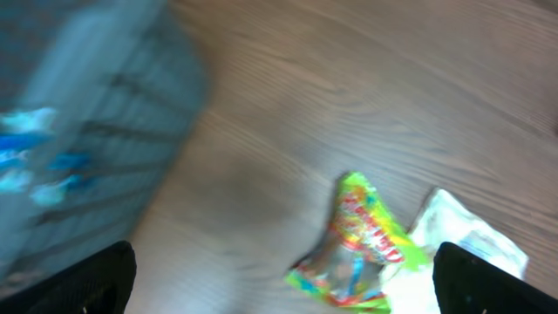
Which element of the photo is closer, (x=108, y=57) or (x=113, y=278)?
(x=113, y=278)

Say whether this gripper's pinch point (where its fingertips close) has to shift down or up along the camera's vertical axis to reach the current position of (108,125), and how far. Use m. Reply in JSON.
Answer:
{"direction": "up", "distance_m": 0.058}

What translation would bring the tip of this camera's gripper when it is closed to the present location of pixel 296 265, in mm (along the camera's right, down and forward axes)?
(25, 122, 316)

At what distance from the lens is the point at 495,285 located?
0.066 m

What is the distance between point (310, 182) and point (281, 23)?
0.244 meters

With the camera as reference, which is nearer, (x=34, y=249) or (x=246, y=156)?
(x=34, y=249)

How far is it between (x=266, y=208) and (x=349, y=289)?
0.155 metres

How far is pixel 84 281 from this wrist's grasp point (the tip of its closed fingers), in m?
0.055

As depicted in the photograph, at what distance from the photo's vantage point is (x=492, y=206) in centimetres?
40.3

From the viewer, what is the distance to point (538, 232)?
0.399m

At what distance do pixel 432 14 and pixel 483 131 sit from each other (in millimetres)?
189

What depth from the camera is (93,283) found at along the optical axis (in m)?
0.075

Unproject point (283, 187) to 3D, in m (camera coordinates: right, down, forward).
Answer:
(0.005, 0.042, 0.418)

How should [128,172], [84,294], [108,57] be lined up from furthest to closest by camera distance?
[128,172], [108,57], [84,294]

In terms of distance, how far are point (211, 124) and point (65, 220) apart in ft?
0.785

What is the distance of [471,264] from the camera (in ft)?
0.241

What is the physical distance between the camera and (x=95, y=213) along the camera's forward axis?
26.2 centimetres

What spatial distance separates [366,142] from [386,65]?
0.119 meters

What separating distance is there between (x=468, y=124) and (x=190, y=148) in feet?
1.353

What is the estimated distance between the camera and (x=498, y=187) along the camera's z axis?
1.326 ft

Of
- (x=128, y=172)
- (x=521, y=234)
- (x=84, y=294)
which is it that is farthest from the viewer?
(x=521, y=234)

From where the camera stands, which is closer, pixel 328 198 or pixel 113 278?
pixel 113 278

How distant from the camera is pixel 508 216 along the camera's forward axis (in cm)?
40.2

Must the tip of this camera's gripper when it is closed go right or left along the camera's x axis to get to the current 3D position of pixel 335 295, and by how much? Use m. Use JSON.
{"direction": "right", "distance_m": 0.072}

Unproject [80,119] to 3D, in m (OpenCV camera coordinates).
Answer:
(-0.123, -0.024, 0.172)

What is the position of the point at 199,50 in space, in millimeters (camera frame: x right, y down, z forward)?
(-125, -166, 432)

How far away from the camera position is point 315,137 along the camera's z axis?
0.419m
